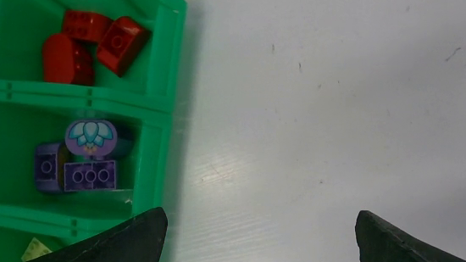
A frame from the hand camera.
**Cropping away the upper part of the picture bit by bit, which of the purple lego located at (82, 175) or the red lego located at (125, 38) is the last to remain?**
the purple lego

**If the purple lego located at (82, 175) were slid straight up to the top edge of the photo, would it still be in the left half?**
yes

